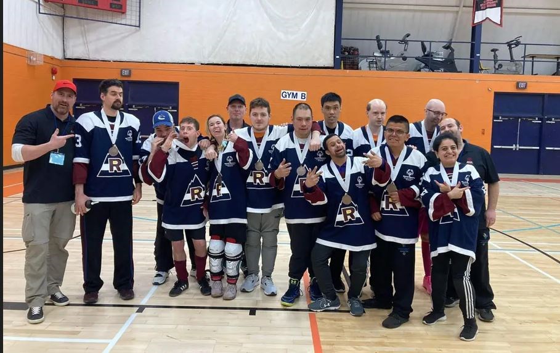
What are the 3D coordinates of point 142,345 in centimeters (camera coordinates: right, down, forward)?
(-102, 125, 300)

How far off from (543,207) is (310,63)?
7911mm

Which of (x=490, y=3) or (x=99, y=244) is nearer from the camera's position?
(x=99, y=244)

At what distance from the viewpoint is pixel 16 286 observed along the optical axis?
408cm

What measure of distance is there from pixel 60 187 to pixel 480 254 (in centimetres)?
363

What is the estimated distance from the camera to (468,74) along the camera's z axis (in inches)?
534

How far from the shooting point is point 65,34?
13242 mm

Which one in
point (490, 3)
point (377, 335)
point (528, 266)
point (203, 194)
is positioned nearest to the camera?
point (377, 335)

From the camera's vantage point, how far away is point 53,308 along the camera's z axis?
3596 millimetres

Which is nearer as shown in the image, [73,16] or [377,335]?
[377,335]

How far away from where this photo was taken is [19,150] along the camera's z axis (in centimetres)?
316

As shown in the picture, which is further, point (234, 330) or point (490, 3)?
point (490, 3)

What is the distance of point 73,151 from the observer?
139 inches

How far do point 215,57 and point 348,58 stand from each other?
4.68 meters

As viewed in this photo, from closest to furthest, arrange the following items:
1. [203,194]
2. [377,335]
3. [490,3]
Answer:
[377,335] < [203,194] < [490,3]

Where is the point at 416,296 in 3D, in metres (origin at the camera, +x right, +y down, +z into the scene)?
(1.39, 1.22, 4.12)

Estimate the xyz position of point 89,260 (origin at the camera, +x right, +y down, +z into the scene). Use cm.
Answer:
(-174, 76, 368)

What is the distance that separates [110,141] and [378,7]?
14.5 m

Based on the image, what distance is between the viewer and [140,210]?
821 cm

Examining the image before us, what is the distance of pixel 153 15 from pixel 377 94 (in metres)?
7.82

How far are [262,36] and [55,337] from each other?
1176 cm

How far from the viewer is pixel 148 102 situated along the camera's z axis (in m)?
13.6

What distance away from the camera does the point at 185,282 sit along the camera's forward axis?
13.4ft
